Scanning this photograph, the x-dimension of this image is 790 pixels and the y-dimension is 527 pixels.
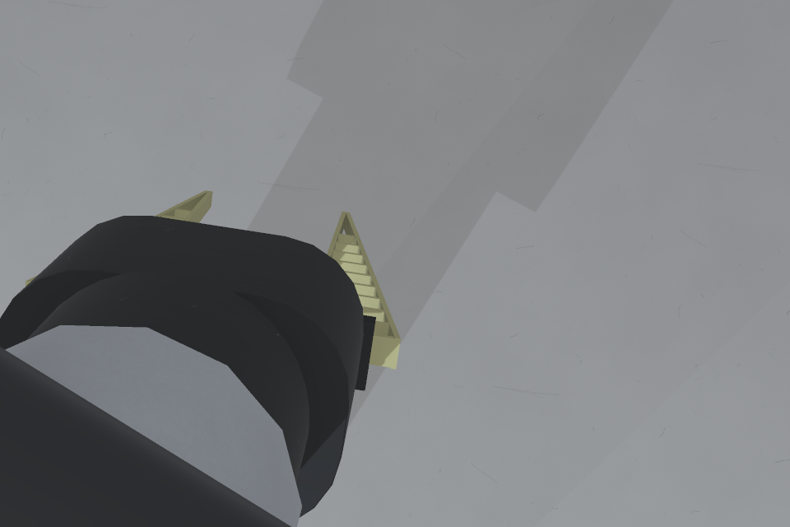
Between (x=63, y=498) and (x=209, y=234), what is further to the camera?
(x=209, y=234)

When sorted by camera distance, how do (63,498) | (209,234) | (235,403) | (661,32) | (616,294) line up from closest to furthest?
(63,498) < (235,403) < (209,234) < (616,294) < (661,32)

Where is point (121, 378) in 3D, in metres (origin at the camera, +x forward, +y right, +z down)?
(0.200, -0.044, 0.019)

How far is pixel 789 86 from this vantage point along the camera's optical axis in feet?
2.183

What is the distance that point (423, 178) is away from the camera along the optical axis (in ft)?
2.123

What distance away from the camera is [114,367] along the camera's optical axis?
0.665ft

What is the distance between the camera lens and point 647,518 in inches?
22.99

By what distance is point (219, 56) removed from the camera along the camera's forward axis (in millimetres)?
674

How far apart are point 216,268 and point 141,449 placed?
0.114 meters

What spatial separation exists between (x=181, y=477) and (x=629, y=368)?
470mm

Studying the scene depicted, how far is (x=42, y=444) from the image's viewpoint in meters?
0.152

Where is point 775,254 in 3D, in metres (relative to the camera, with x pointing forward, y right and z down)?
(0.631, 0.195, -0.004)

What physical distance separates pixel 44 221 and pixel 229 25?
14.8 centimetres

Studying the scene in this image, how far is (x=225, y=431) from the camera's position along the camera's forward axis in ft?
0.672

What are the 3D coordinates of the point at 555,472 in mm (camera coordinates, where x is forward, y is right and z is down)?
(592, 77, 100)

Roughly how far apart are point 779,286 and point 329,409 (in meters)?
0.410

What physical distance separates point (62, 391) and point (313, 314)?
98 millimetres

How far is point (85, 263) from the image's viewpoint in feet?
0.889

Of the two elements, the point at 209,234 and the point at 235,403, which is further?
the point at 209,234

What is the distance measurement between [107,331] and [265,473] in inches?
1.53

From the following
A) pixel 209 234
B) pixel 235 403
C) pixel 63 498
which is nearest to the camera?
pixel 63 498

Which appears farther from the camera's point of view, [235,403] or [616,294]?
[616,294]

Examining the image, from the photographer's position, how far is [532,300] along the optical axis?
623 mm
